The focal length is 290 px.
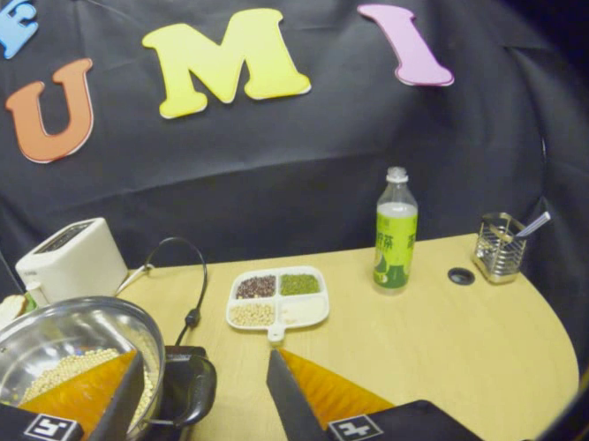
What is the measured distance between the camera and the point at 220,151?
2.066ft

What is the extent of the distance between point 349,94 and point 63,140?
2.378 ft

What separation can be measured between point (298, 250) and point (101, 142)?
59.2 cm

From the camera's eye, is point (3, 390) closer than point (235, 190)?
Yes

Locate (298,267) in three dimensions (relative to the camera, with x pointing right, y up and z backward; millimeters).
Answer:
(10, -98, -524)

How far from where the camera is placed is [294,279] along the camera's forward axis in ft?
1.61

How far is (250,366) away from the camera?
315 millimetres

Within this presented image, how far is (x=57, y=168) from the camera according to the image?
55.6 centimetres

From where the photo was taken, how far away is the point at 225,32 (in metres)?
0.54

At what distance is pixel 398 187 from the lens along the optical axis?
1.257 feet

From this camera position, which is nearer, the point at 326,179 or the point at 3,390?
the point at 3,390

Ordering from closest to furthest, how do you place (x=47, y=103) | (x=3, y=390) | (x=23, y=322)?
(x=3, y=390), (x=23, y=322), (x=47, y=103)

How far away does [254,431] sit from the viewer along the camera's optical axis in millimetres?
218

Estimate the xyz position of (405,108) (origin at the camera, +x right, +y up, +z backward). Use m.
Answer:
(0.293, 0.304, -0.615)

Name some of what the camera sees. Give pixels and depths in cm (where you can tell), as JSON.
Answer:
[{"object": "pot", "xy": [52, 345], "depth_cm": 19.8}, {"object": "black cable", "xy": [192, 320]}, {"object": "wire utensil holder", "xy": [499, 247]}, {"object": "green bottle", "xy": [395, 236], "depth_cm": 39.5}, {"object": "wooden table", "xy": [431, 345], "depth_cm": 32.2}]

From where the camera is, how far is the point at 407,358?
0.31 metres

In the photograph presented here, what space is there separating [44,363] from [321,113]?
0.71 m

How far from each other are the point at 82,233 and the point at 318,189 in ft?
1.71
